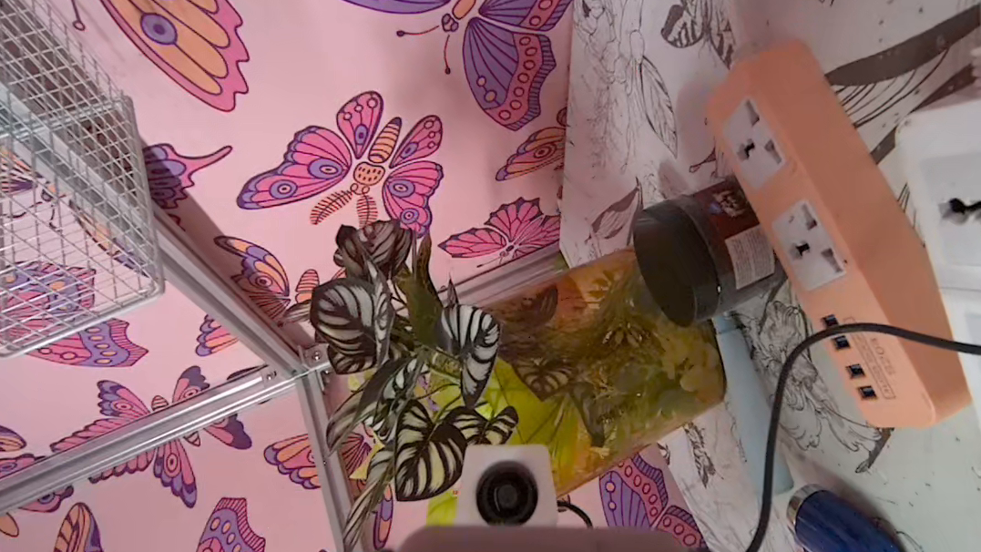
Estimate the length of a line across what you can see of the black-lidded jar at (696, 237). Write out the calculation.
Real size ≈ 6.4 cm
Edges: (680, 197), (726, 309)
Apparent size = √((726 - 680)² + (309 - 197)²) = 121 px
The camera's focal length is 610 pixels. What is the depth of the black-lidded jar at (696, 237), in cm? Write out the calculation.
Distance from the camera = focal length · real size / apparent size = 610 · 6.4 / 121 = 32.3 cm
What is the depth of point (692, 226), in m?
0.336
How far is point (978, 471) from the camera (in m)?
0.264
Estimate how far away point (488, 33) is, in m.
0.547
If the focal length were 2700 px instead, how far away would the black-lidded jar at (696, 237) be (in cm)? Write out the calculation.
Distance from the camera = focal length · real size / apparent size = 2700 · 6.4 / 121 = 142.8 cm
